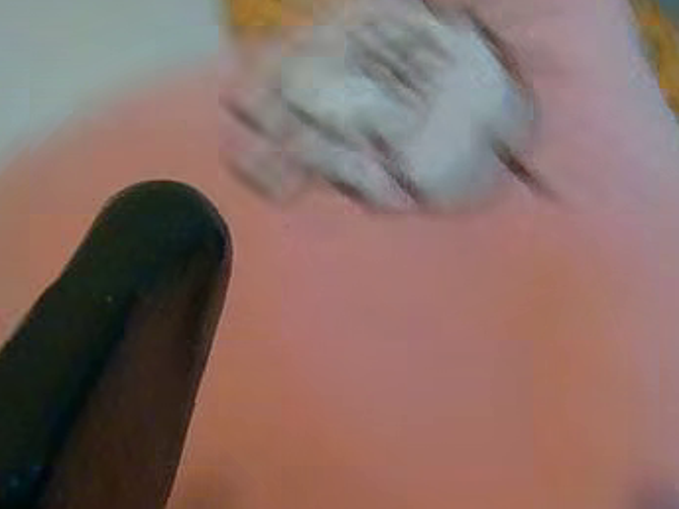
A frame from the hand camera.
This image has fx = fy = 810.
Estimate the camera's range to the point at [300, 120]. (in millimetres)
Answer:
218 mm.
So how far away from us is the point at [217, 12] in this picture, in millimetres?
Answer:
721 mm.
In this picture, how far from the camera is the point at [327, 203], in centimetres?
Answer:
20.7 cm.
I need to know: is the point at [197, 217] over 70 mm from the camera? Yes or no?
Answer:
Yes.
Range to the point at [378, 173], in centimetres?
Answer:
20.3 cm.
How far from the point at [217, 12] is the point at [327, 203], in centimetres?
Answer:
56.3 cm.
